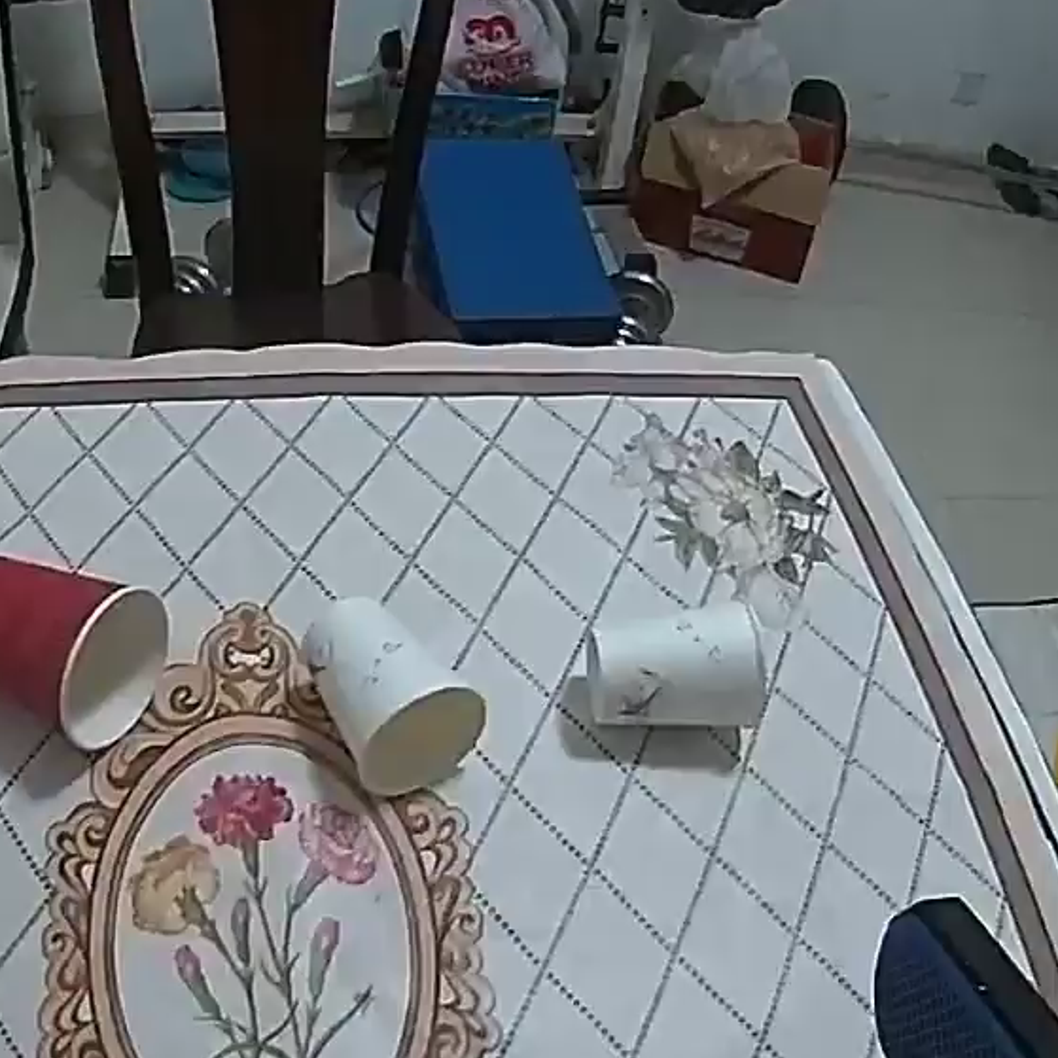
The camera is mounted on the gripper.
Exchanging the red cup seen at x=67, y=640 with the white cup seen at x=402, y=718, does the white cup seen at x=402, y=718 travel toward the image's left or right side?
left

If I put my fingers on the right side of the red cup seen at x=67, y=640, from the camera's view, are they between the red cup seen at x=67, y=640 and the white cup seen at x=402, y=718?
yes

